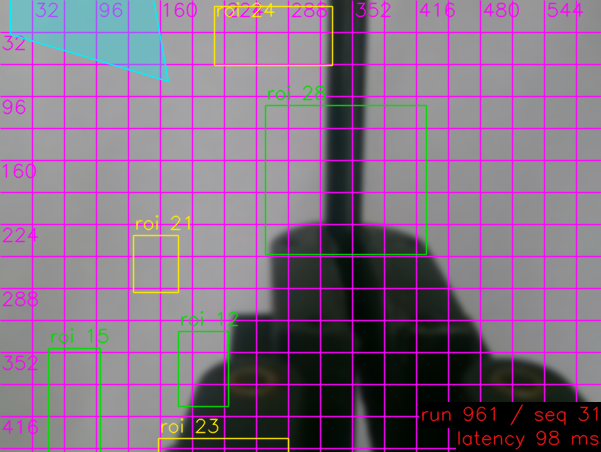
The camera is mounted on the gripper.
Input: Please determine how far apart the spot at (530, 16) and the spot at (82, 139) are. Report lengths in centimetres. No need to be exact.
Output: Approx. 16 centimeters
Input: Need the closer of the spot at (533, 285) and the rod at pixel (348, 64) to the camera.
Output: The rod at pixel (348, 64)
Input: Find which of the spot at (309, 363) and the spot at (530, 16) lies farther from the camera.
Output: The spot at (530, 16)
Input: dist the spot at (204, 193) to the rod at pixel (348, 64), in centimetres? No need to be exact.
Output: Approx. 9 centimeters
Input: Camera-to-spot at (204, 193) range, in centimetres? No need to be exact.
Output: Approx. 19 centimeters
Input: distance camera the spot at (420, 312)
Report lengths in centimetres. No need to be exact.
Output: Approx. 8 centimeters
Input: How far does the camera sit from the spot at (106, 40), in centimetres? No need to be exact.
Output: Approx. 19 centimeters
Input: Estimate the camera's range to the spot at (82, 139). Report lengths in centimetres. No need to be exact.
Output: Approx. 18 centimeters
